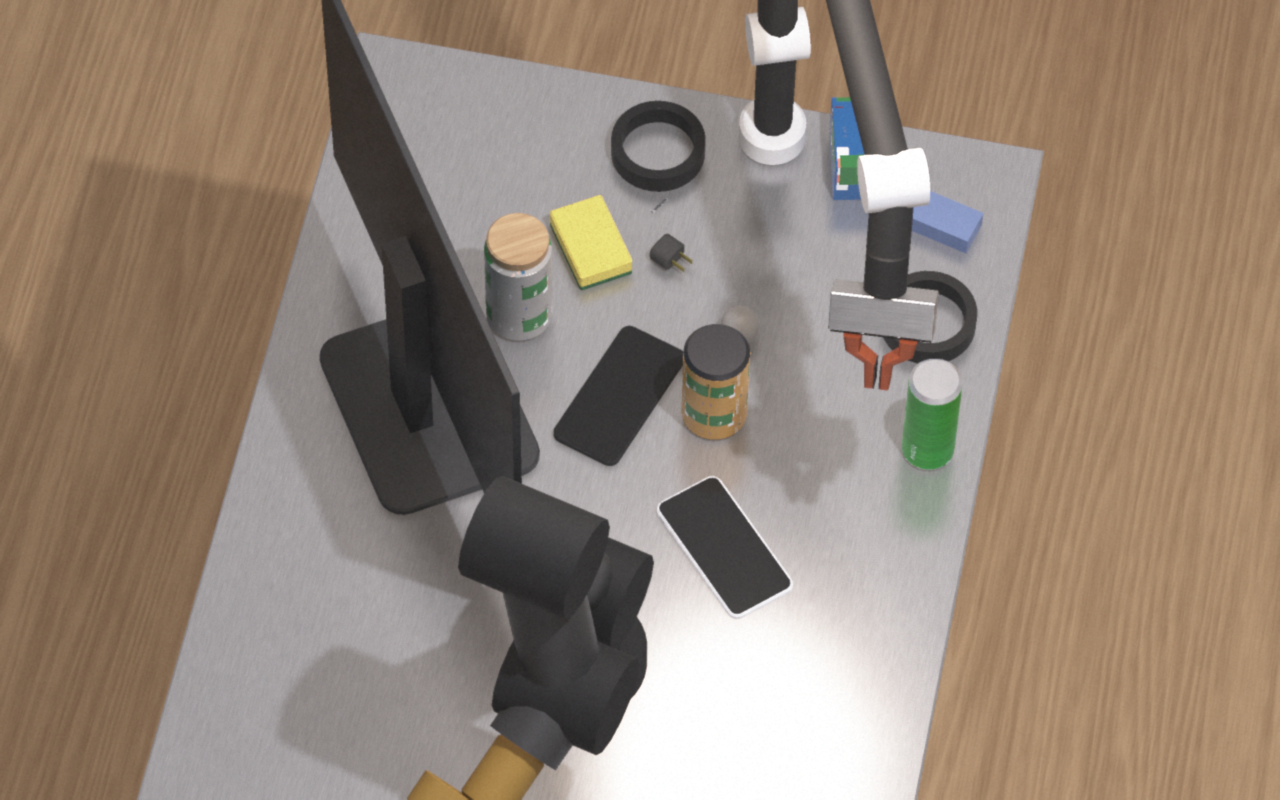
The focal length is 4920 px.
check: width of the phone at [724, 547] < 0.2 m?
yes
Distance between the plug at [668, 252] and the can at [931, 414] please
Approximately 0.37 m.
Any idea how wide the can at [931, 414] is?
Somewhere near 0.05 m.
